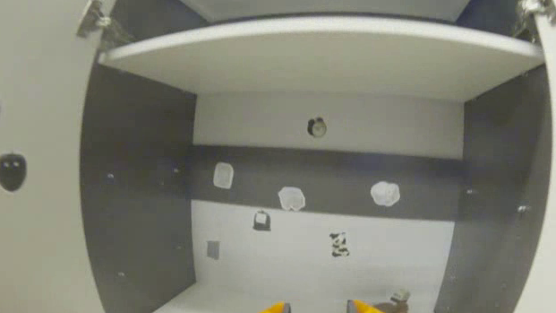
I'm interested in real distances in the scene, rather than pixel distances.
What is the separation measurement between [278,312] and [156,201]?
38.2 centimetres

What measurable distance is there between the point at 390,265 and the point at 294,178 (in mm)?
253

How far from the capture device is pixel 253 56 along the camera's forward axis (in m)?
0.317

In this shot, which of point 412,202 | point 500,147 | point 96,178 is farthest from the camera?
point 412,202

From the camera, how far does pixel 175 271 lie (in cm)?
48.9

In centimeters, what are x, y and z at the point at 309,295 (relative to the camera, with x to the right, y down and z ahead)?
(5.4, 30.1, 48.9)

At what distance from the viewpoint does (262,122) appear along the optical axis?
528 mm

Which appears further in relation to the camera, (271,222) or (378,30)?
(271,222)

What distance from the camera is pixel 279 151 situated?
1.694 feet

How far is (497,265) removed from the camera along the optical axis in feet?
0.765

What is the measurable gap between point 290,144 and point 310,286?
0.304m

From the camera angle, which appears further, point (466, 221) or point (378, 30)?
point (466, 221)

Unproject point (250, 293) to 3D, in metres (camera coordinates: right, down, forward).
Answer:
(-0.065, 0.313, 0.522)

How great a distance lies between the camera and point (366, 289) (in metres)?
0.460

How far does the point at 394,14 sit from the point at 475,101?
24.1cm

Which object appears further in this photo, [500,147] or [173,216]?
[173,216]

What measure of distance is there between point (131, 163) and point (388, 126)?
1.377 ft

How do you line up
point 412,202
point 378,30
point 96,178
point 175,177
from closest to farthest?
point 378,30 → point 96,178 → point 412,202 → point 175,177

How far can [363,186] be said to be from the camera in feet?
1.546

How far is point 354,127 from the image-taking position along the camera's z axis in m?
0.483

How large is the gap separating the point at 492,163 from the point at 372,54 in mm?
219

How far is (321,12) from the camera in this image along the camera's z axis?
1.585ft

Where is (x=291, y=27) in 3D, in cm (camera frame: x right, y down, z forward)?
(0.8, -13.3, 23.7)
